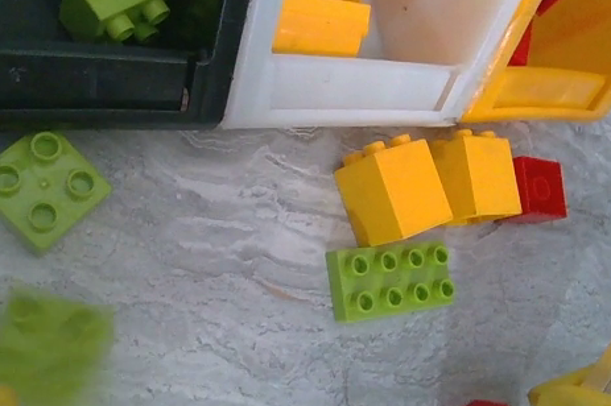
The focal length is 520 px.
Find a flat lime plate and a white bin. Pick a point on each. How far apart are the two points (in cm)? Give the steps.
Flat lime plate: pixel (391, 280), depth ≈ 23.5 cm
White bin: pixel (367, 102), depth ≈ 21.4 cm
Difference across the image ≈ 7.8 cm
Depth difference = 23.5 - 21.4 = 2.1 cm
Total distance = √(difference across the image² + depth difference²) = √(7.8² + 2.1²) = 8.1 cm
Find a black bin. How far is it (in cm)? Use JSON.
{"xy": [24, 75], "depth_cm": 15.2}
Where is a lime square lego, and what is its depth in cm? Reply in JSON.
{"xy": [40, 185], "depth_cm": 16.7}
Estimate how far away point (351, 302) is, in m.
0.22
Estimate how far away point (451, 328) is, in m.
0.26
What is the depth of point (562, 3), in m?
0.31
